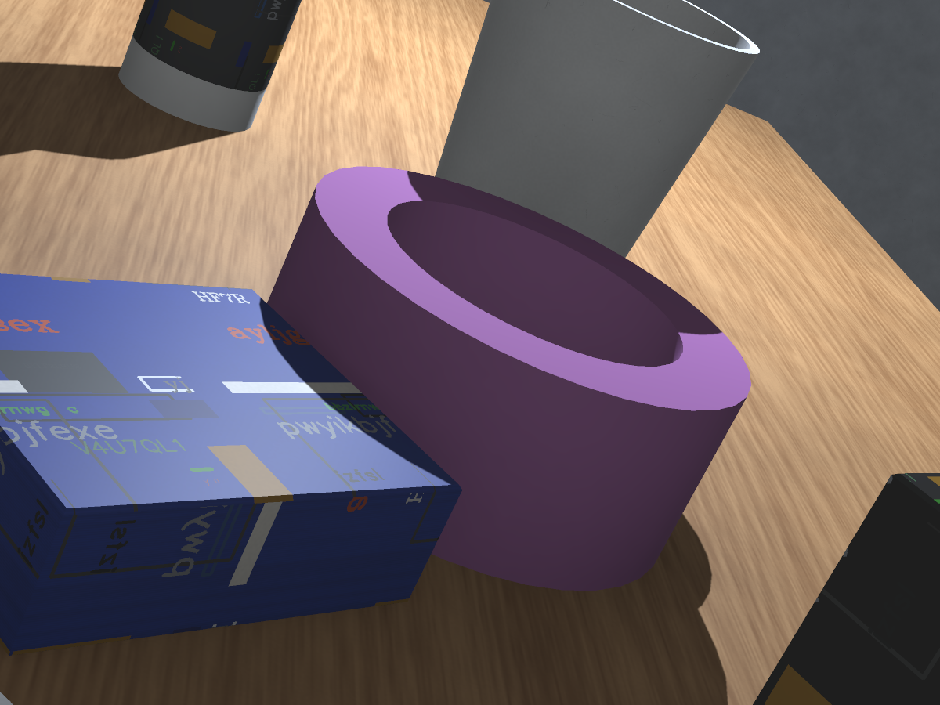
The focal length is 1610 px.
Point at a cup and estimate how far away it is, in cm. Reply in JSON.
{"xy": [591, 107], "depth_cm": 43.2}
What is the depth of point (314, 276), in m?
0.349
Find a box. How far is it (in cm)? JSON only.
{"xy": [190, 468], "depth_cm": 27.1}
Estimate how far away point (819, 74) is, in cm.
290.4
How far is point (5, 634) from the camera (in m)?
0.254
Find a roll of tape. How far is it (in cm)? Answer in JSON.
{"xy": [503, 395], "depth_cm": 32.8}
